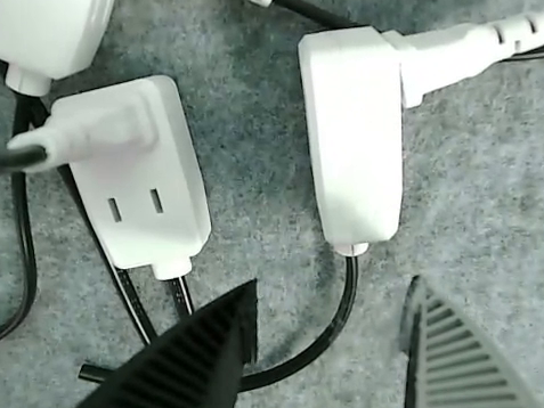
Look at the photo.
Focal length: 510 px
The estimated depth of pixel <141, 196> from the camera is 13.6 cm.
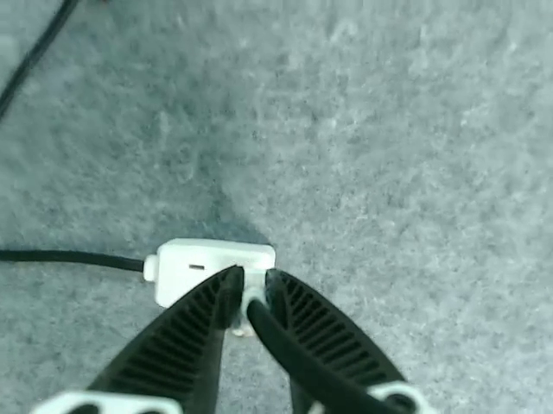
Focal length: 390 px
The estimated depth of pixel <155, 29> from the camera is 17.1 cm.
